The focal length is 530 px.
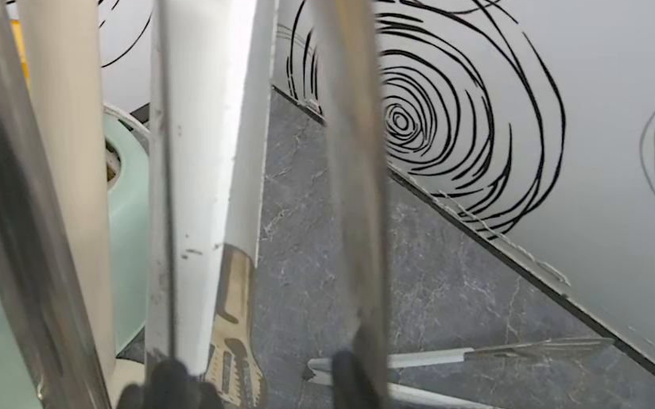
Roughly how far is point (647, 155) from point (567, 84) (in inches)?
2.97

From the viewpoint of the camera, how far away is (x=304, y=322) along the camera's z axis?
49.2 cm

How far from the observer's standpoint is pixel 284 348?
1.549 feet

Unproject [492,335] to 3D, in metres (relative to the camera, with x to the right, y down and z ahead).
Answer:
(0.127, 0.097, 0.537)

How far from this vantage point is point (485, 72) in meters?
0.564

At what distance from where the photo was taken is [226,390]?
10.96 inches

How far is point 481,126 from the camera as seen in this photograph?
1.957ft

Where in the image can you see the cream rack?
(53,32)

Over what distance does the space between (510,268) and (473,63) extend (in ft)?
0.635

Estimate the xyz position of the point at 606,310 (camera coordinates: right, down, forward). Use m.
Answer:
(0.245, 0.083, 0.627)

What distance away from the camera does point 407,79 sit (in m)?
0.617

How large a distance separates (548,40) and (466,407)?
290 mm

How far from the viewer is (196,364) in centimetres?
10.6

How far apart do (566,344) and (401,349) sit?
0.141m

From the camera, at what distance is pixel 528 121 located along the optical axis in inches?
22.35
